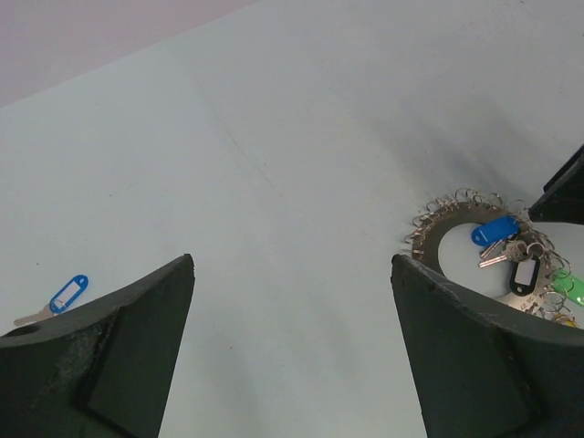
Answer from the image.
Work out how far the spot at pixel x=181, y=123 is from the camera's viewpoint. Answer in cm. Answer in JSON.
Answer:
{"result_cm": 49.9}
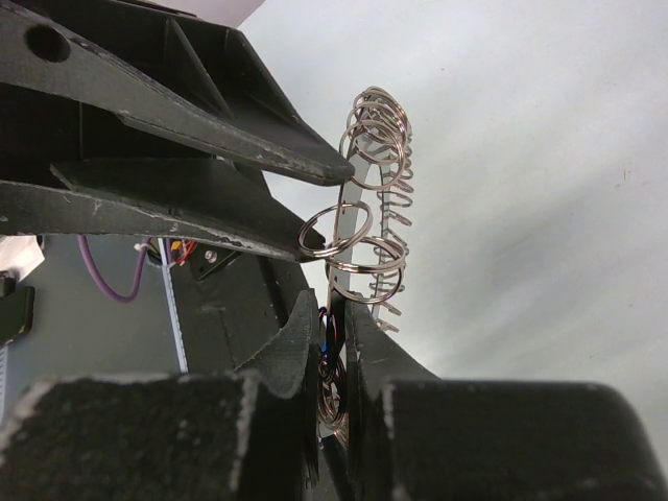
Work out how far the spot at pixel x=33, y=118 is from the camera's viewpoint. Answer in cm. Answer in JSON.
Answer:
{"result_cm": 12.9}
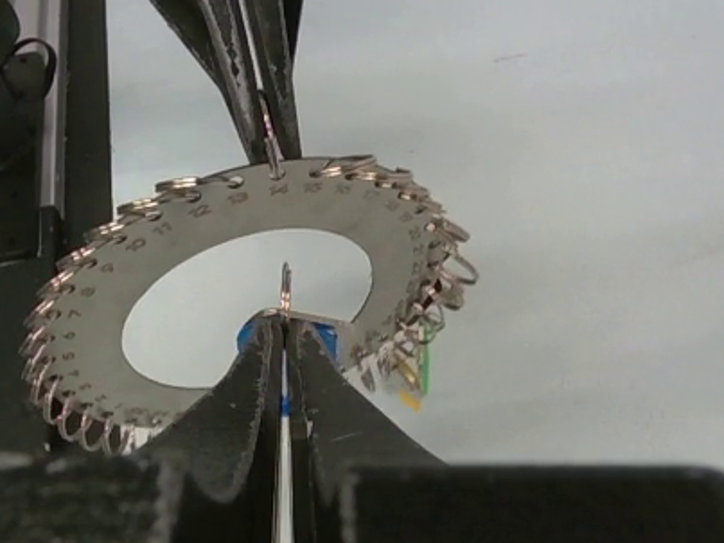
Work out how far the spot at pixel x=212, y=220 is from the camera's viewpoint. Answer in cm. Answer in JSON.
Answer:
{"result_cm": 19.0}
